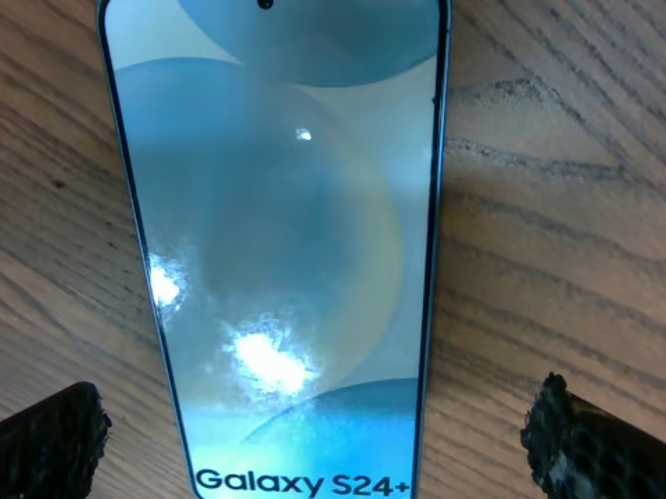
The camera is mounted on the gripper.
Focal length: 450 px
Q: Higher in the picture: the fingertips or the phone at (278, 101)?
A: The phone at (278, 101).
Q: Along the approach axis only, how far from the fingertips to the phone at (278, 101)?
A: ~3.4cm.
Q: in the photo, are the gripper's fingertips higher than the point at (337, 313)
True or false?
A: False.
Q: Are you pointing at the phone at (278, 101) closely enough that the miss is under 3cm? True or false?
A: False.
